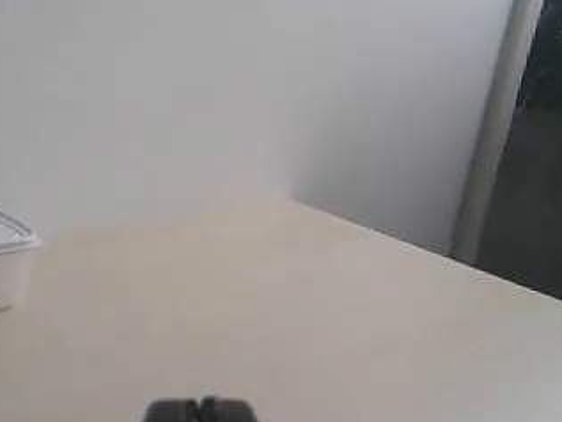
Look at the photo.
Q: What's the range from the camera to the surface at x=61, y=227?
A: 88.1 centimetres or so.
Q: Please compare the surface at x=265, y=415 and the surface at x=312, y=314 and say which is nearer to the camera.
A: The surface at x=265, y=415 is the nearer one.
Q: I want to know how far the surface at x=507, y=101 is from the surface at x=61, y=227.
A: Best guess: 91.2 centimetres.
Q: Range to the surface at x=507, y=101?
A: 153.2 centimetres.
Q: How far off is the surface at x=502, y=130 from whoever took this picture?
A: The depth is 154.8 centimetres.
